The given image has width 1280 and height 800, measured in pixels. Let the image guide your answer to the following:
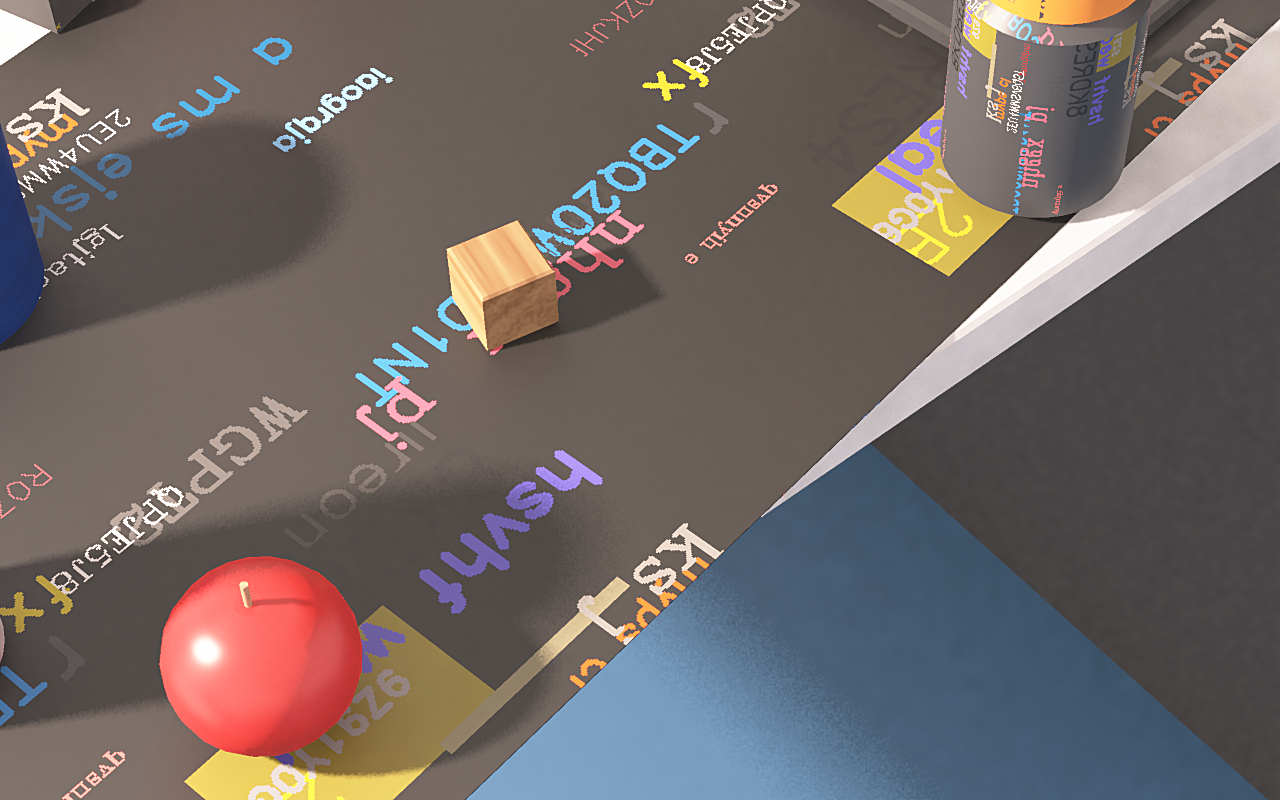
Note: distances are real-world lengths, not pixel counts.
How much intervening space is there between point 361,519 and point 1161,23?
14.57 inches

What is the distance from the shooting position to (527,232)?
0.89 metres

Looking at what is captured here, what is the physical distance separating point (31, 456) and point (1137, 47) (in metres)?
0.40

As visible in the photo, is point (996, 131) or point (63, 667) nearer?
point (63, 667)

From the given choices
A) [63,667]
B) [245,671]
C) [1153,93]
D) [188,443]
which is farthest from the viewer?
[1153,93]

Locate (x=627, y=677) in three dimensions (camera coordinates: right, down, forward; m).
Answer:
(-0.009, 0.193, 1.776)

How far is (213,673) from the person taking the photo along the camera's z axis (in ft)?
2.45

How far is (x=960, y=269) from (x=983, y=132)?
0.05 metres

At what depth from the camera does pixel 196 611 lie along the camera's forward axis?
757mm

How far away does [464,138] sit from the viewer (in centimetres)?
95.2

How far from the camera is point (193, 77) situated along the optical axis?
97.6 cm

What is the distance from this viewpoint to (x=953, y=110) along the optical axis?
902mm

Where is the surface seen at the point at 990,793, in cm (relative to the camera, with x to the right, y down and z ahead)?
(23.5, 26.4, 171.1)

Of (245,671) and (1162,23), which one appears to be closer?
(245,671)

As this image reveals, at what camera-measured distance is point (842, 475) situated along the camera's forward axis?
6.173 feet

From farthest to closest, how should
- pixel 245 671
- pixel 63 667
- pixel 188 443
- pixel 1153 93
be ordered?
pixel 1153 93 → pixel 188 443 → pixel 63 667 → pixel 245 671

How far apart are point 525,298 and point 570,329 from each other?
25 mm

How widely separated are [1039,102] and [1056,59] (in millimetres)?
21

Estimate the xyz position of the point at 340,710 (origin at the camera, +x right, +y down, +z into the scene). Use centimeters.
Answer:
(-9.0, 9.3, 76.7)

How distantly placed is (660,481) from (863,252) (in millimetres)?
125

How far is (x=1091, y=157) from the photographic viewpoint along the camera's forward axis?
2.931ft

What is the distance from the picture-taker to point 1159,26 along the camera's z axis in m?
0.98

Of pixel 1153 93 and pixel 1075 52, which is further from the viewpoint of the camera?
pixel 1153 93
